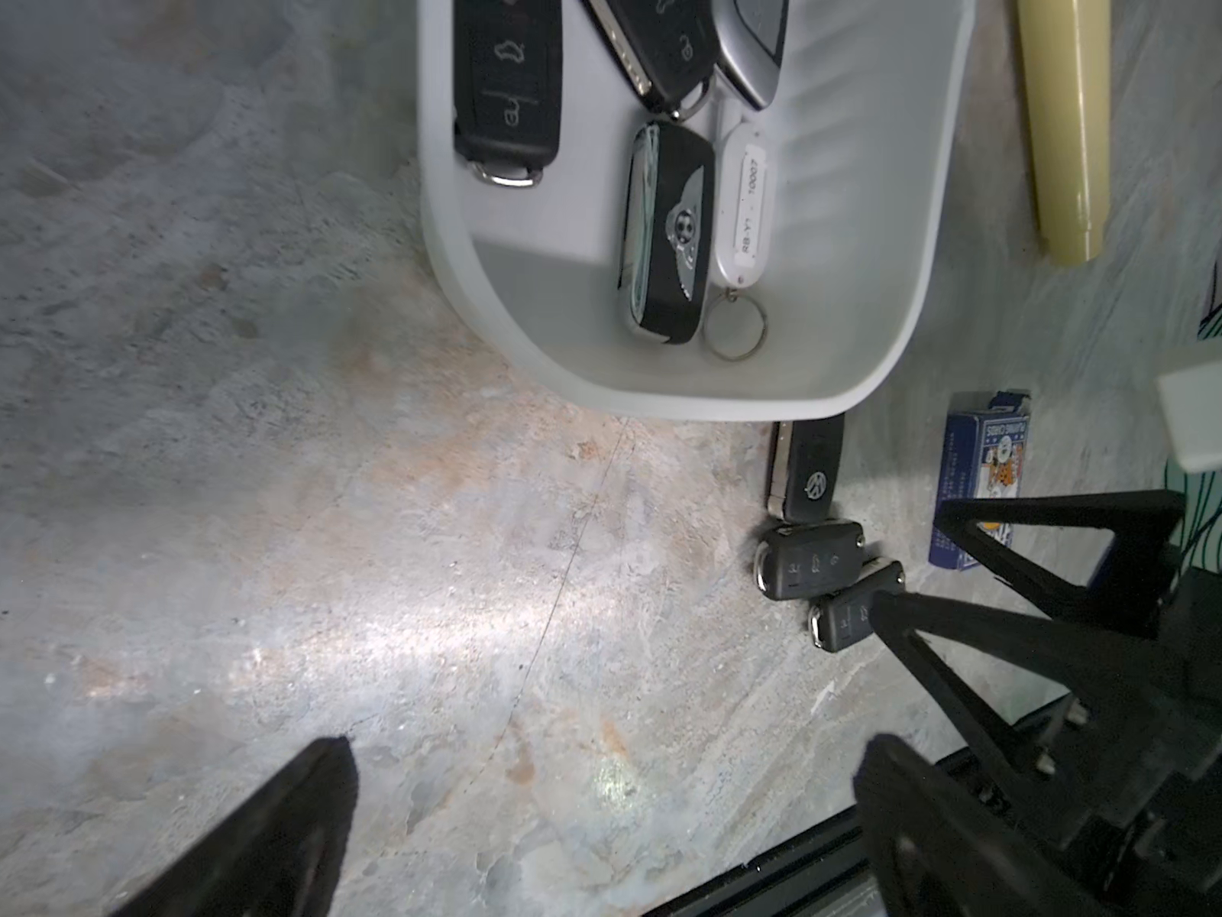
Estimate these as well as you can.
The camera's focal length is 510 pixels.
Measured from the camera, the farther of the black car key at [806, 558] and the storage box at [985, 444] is the storage box.
